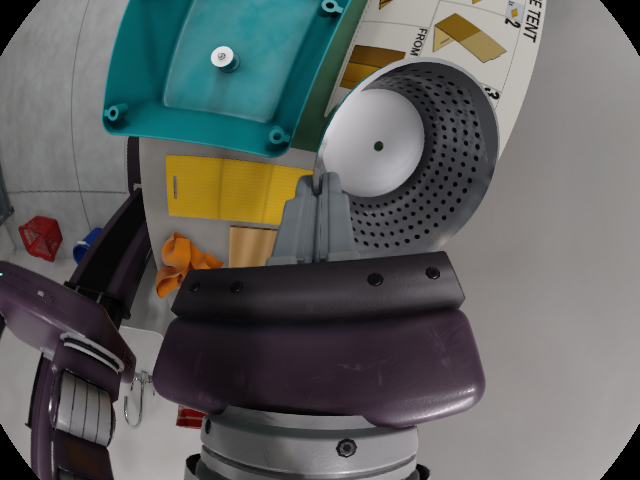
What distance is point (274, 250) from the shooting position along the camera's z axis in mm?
91

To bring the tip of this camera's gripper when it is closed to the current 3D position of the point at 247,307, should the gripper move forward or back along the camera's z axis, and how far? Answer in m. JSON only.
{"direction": "back", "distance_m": 0.089}

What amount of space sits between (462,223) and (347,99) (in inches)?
6.51

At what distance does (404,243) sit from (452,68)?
0.158m

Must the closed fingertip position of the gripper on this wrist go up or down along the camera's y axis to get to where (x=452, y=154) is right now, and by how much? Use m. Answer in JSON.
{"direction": "up", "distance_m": 0.052}

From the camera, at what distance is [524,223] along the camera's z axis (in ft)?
0.878

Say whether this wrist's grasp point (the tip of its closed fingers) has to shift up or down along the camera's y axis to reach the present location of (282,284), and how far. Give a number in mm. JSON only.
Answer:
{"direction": "down", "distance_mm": 47}

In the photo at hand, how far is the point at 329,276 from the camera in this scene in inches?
2.57

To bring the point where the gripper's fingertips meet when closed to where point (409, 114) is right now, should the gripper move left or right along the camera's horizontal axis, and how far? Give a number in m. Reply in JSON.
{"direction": "right", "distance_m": 0.088}

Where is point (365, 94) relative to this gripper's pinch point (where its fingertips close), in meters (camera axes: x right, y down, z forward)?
(0.039, -0.095, 0.015)

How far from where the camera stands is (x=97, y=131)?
2.370ft

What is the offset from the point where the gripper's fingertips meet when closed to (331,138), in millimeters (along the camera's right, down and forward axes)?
(10, -58, 36)

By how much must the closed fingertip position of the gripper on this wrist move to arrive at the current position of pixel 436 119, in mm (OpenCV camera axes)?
(112, -84, 23)

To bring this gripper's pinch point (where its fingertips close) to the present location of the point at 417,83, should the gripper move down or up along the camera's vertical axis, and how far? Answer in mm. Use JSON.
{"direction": "up", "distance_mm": 91}

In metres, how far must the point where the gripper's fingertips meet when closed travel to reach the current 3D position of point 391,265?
0.097

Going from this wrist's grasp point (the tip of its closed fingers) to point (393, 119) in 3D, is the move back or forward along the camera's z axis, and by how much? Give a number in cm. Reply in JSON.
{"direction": "forward", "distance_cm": 3.5}

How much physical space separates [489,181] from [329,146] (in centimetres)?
15.5

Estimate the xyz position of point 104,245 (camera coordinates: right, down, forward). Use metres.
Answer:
(-0.738, 0.019, 0.506)

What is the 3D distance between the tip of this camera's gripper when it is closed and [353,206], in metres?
0.074

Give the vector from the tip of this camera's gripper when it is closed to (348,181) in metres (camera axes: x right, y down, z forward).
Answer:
(0.028, -0.026, 0.069)
